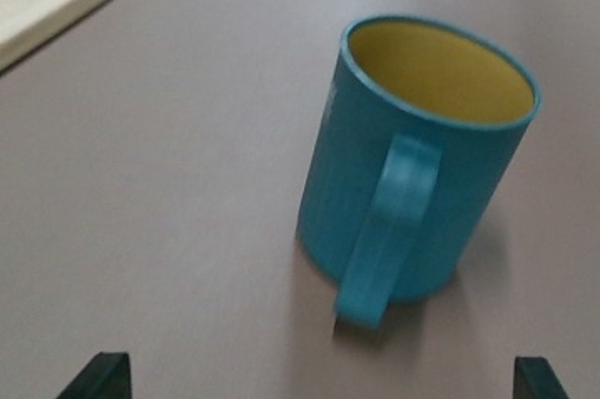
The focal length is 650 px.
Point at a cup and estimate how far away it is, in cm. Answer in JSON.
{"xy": [406, 184], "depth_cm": 21.1}
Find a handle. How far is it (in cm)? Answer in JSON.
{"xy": [385, 242], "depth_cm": 22.1}
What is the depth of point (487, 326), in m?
0.277
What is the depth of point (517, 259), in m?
0.317
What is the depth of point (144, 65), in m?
0.367
